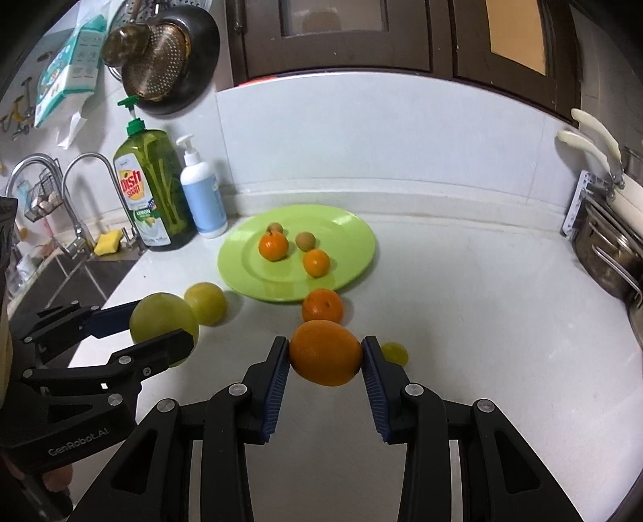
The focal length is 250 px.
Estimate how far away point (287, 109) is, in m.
0.327
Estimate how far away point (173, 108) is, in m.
0.306
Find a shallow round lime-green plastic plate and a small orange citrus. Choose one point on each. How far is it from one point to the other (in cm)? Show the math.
Shallow round lime-green plastic plate: at (342, 234), depth ≈ 36.3 cm
Small orange citrus: at (316, 259), depth ≈ 28.8 cm
Difference across the image ≈ 5.6 cm
Depth difference = 36.3 - 28.8 = 7.5 cm
Distance = sqrt(difference across the image^2 + depth difference^2) = sqrt(5.6^2 + 7.5^2) = 9.4 cm
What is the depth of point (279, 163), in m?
0.396
